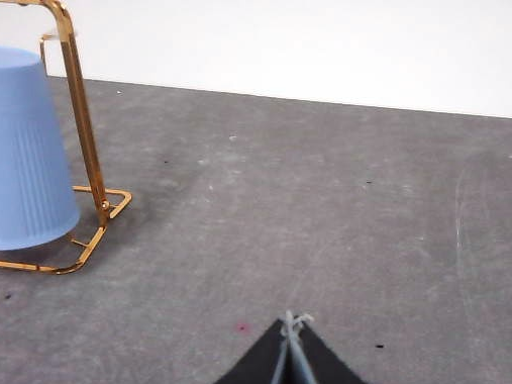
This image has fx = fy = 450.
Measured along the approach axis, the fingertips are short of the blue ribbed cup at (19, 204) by 15 cm.
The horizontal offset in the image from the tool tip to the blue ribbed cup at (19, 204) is 17 cm left.
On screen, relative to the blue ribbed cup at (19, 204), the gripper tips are lower.
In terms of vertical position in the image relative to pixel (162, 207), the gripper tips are further down.
